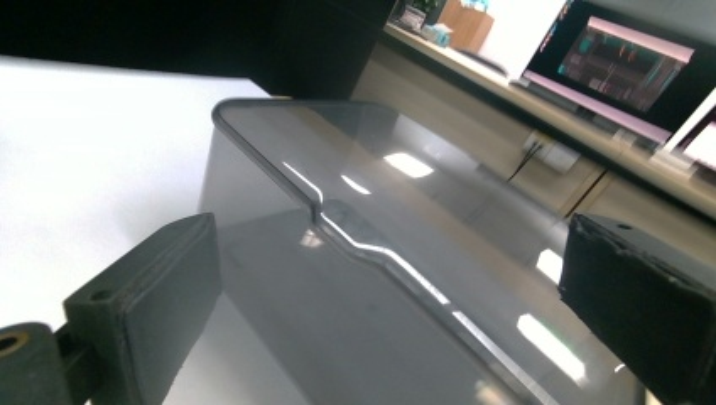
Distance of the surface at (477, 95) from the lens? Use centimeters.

138.8 cm.

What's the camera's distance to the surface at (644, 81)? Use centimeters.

136.4 cm.

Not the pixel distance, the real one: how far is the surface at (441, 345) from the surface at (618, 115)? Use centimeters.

168.6 cm.

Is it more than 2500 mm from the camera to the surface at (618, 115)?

No.

